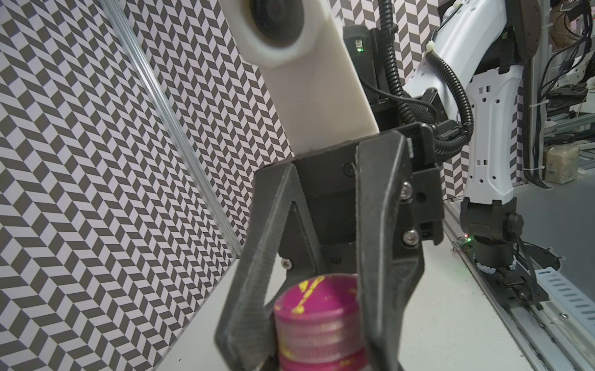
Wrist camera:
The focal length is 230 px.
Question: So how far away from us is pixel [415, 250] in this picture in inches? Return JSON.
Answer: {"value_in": 3.8}

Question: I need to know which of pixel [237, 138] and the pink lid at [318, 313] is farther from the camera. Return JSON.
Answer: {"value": "pixel [237, 138]"}

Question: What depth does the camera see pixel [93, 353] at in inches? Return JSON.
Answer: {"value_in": 17.4}

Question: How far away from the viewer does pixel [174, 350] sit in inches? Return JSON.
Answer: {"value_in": 21.2}

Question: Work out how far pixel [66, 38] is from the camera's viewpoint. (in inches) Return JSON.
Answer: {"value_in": 22.3}

